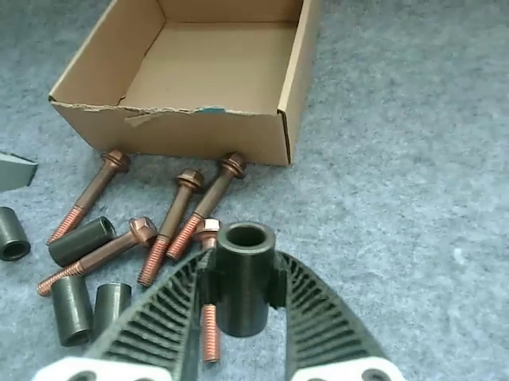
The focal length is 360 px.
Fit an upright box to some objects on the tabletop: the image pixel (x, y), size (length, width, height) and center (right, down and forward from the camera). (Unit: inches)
1. copper bolt: [141, 230]; [2.9, 0.6, 0.7]; [-3.6, 1.6, 8.3] in
2. copper bolt: [189, 182]; [2.8, 0.5, 0.6]; [-2.0, 0.8, 8.5] in
3. copper bolt: [232, 165]; [2.9, 0.6, 0.6]; [-1.1, 0.4, 8.6] in

